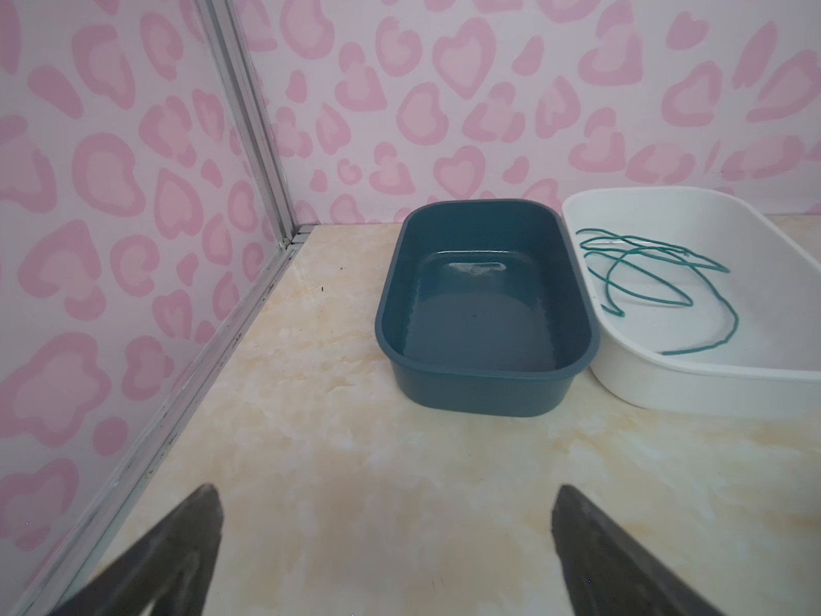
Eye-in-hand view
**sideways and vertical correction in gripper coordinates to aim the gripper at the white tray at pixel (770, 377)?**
right: 23.2 cm / down: 3.8 cm

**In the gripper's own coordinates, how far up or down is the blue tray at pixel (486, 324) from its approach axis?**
down: 8.0 cm

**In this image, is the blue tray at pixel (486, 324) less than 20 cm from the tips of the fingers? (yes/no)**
no

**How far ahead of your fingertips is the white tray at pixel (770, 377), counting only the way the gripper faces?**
~10.1 cm

